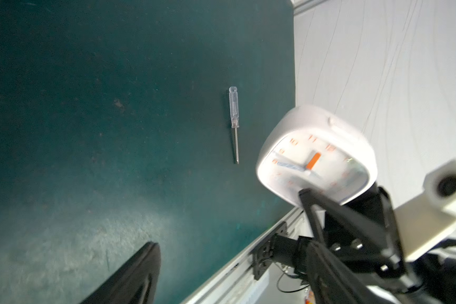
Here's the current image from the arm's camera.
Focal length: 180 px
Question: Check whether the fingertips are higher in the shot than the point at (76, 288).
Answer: Yes.

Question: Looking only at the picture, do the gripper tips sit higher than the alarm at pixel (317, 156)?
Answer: No.

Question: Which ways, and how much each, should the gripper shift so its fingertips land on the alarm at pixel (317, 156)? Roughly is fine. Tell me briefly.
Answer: 7 centimetres to the right, 2 centimetres up and 7 centimetres forward to get there.

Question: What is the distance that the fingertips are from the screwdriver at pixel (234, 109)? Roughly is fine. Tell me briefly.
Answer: I'd put it at 29 centimetres.

